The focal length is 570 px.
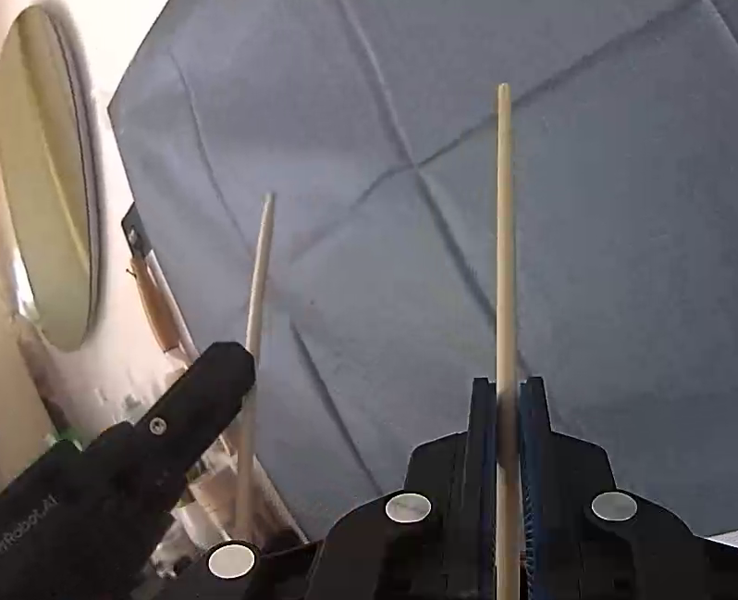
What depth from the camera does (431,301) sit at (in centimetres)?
38.7

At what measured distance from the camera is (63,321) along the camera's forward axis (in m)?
0.914

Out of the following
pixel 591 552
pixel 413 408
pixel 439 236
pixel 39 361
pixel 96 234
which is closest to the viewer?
pixel 591 552

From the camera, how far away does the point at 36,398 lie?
41.19 inches

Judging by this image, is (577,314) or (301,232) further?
(301,232)

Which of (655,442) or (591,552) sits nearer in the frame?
(591,552)

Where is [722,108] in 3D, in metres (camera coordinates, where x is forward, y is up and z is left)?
(0.231, 0.095, -0.173)

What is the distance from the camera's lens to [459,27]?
1.032 feet

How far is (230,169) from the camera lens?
1.624 ft

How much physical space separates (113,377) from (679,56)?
2.848 ft

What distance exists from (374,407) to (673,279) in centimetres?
26.5

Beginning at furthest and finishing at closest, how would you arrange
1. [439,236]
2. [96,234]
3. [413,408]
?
1. [96,234]
2. [413,408]
3. [439,236]

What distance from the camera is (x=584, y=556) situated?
0.071 metres

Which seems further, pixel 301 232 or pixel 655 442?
pixel 301 232

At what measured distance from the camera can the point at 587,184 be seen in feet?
0.956

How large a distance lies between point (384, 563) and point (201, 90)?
51.0cm

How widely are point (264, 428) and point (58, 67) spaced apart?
0.581 meters

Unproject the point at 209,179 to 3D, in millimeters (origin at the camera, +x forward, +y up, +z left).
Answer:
(521, 110, 155)

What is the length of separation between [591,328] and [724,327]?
80mm

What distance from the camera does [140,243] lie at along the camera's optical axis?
0.660 m

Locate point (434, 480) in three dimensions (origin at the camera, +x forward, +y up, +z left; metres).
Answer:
(0.093, -0.031, -0.010)

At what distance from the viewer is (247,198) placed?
48.9 centimetres

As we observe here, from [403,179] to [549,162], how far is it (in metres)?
0.105
